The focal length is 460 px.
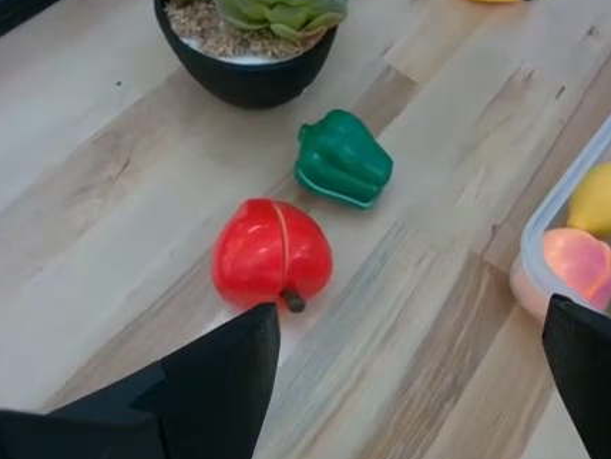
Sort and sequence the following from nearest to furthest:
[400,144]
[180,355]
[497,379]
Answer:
[180,355] < [497,379] < [400,144]

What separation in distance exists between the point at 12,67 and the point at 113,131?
78 millimetres

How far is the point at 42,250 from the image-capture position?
26.7cm

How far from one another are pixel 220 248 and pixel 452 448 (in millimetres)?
157

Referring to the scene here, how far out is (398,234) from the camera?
10.94 inches

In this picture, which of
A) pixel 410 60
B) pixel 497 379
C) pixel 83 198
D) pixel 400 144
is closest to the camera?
pixel 497 379

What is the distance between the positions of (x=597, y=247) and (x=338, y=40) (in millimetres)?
223

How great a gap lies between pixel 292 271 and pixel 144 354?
0.092 metres

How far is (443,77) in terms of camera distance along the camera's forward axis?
0.327m

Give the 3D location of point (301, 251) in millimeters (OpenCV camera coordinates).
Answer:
(-1, 11, 223)

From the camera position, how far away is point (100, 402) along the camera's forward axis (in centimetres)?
6.5

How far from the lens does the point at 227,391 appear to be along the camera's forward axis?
3.11 inches

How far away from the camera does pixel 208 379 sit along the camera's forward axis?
7.3 cm

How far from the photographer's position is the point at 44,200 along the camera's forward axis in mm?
278

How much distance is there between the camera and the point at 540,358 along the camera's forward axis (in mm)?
250

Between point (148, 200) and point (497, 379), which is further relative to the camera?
point (148, 200)

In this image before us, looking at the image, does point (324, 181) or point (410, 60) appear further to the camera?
point (410, 60)

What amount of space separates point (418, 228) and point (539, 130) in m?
0.125

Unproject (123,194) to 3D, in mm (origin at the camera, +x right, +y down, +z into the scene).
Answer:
(-103, -20, 281)

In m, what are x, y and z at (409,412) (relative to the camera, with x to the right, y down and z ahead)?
(0.055, 0.097, 0.238)

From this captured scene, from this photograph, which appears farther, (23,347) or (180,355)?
(23,347)

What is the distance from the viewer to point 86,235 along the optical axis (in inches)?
10.66

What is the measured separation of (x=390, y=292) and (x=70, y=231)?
181mm
